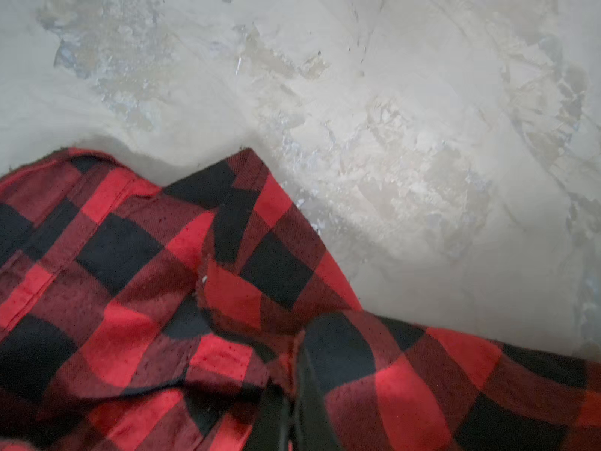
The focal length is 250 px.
From where the picture was taken, the spot at x=271, y=148 is about 18.8 centimetres away.
From where the picture was taken, the spot at x=219, y=144 is about 18.0 centimetres away.
From where the picture was taken, the spot at x=178, y=234 is about 16.1 centimetres away.
From where the picture was taken, the spot at x=301, y=113 is about 19.2 centimetres away.
From where the picture was taken, the spot at x=327, y=426 is about 6.5 centimetres away.
From where the picture was taken, the spot at x=540, y=289 is about 24.7 centimetres away.
